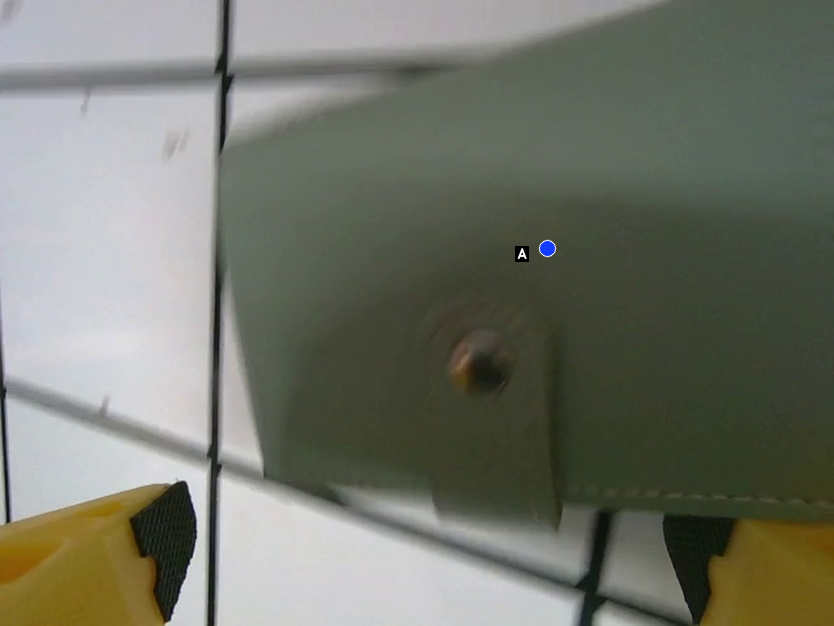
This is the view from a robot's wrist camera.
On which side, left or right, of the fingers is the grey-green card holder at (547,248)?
right
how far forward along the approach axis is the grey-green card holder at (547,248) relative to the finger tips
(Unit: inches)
~0.3 inches
